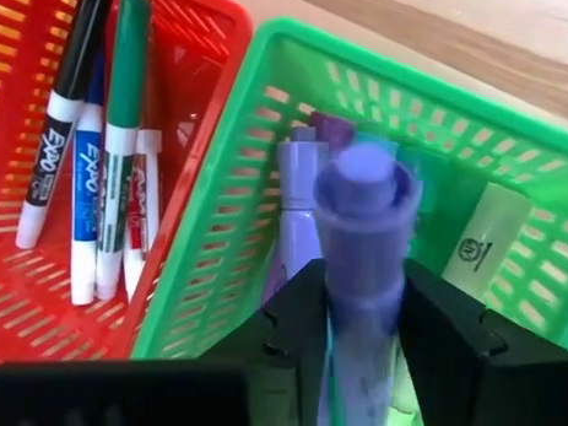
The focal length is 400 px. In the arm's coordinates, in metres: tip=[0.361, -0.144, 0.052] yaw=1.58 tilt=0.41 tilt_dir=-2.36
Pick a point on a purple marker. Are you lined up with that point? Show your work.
Purple marker: pixel (369, 190)
Going straight down, the gripper lands at: (364, 271)
Error right in the picture ~ 0.008 m
Error up in the picture ~ 0.023 m
Picture right, in the arm's axes = (cos(yaw), sin(yaw)) = (cos(1.58), sin(1.58)) = (-0.009, 1.000)
Picture up, in the arm's axes = (-sin(yaw), cos(yaw)) = (-1.000, -0.009)
Move = error right * picture right + error up * picture up = 0.008 * (-0.009, 1.000) + 0.023 * (-1.000, -0.009) = (-0.023, 0.008) m
Target = tip + move = (0.361, -0.144) + (-0.023, 0.008) = (0.338, -0.136) m
Distance to move = sqrt((-0.023)**2 + 0.008**2) = 0.024 m
Lined up (within 0.02 m)? 0.024 >= 0.02, so no
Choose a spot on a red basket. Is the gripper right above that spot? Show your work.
Red basket: pixel (1, 309)
Going straight down, the gripper lands at: (364, 271)
Error right in the picture ~ -0.154 m
Error up in the picture ~ -0.030 m
Picture right, in the arm's axes = (cos(yaw), sin(yaw)) = (cos(1.58), sin(1.58)) = (-0.009, 1.000)
Picture up, in the arm's axes = (-sin(yaw), cos(yaw)) = (-1.000, -0.009)
Move = error right * picture right + error up * picture up = -0.154 * (-0.009, 1.000) + (-0.030) * (-1.000, -0.009) = (0.031, -0.154) m
Target = tip + move = (0.361, -0.144) + (0.031, -0.154) = (0.392, -0.298) m
Distance to move = sqrt(0.031**2 + (-0.154)**2) = 0.157 m
Lined up (within 0.02 m)? 0.157 >= 0.02, so no
